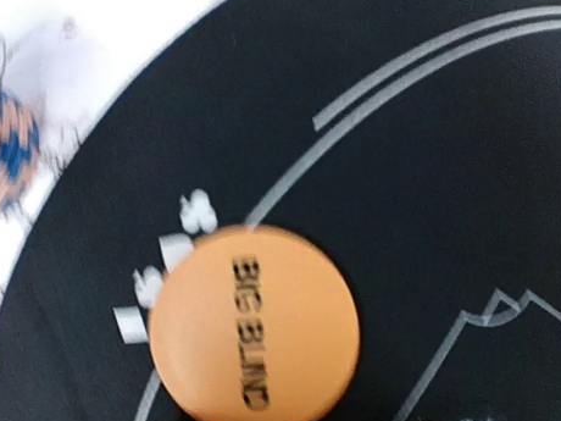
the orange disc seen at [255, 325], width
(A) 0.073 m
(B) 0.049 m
(B) 0.049 m
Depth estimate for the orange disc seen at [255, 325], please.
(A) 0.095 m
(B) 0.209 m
(A) 0.095 m
